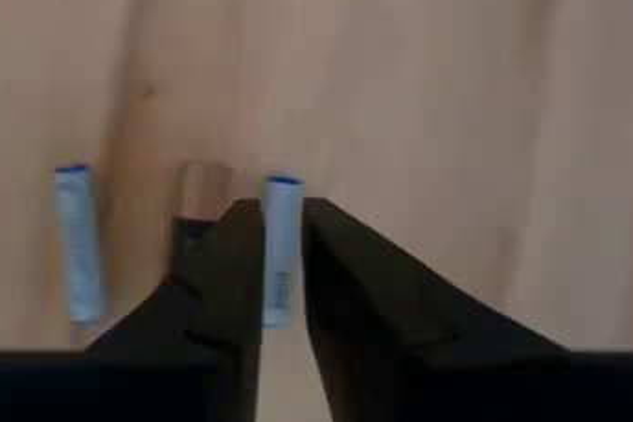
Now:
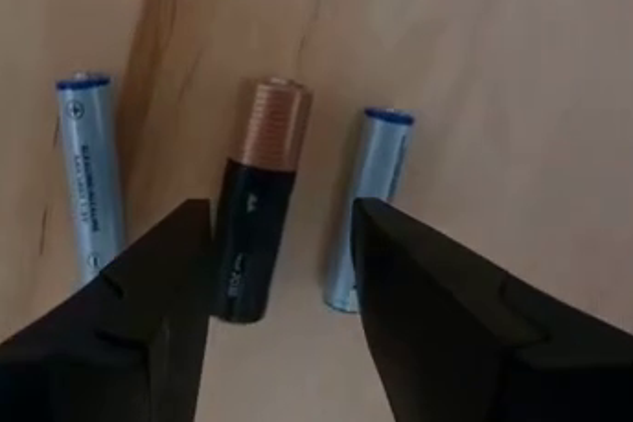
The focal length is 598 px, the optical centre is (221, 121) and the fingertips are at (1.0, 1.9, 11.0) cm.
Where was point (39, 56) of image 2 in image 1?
[36, 157]
